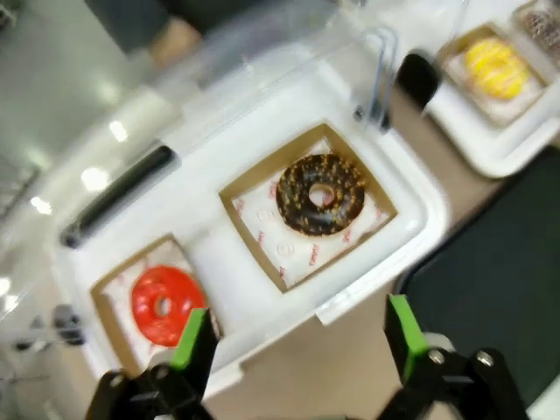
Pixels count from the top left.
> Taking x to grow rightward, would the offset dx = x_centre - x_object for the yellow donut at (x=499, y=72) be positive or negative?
negative
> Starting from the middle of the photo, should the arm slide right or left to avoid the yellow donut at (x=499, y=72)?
left
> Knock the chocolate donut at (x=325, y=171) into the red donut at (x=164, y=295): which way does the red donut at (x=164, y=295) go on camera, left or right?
left
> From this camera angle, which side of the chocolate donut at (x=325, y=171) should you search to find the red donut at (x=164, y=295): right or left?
left
